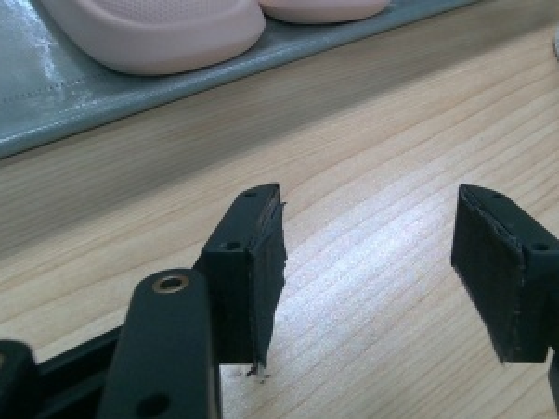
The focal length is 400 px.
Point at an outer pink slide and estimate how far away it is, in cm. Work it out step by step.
Pixel: (151, 38)
Opposite edges: (71, 37), (257, 37)
Apparent size = 257 - 71 = 186 px
Physical size: about 8.0 cm
Depth = focal length * physical size / apparent size = 400 * 8.0 / 186 = 17.2 cm
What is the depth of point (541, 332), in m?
0.081
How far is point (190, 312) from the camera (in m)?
0.067
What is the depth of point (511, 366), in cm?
14.7
